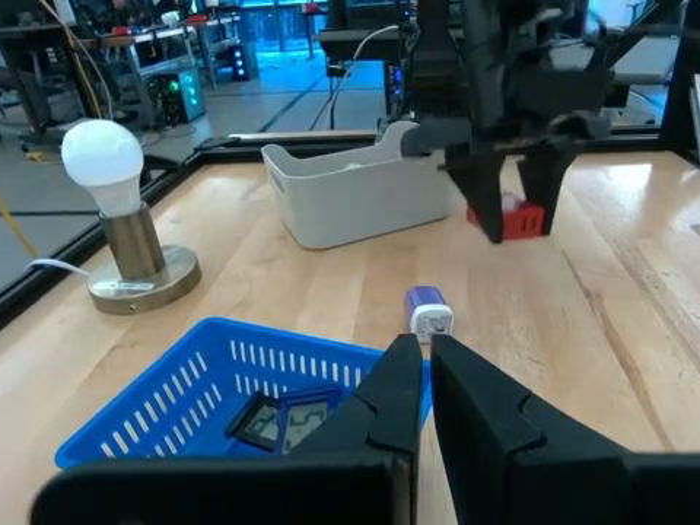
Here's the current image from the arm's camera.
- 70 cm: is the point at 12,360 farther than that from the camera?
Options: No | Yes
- No
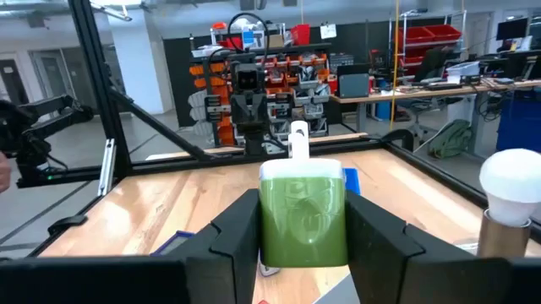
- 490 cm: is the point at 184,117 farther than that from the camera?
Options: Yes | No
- No
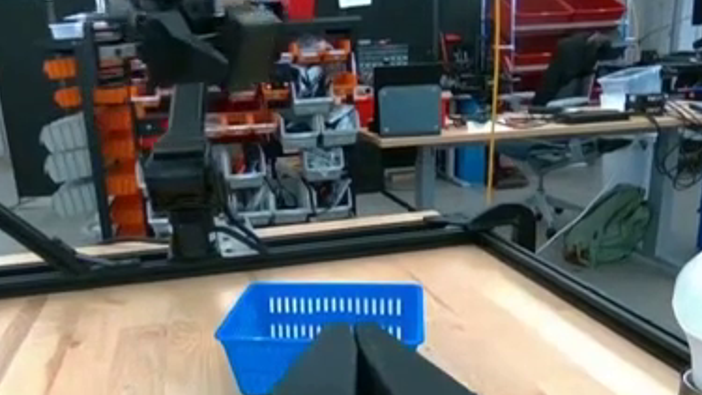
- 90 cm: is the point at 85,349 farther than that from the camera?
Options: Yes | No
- No
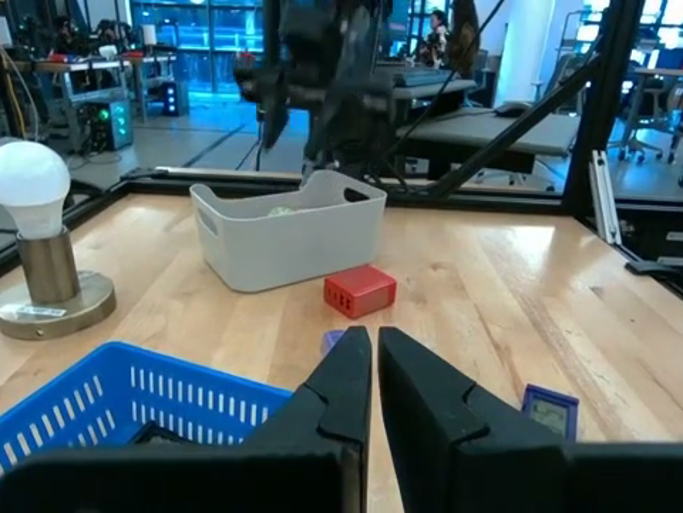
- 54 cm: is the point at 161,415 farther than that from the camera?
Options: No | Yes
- No
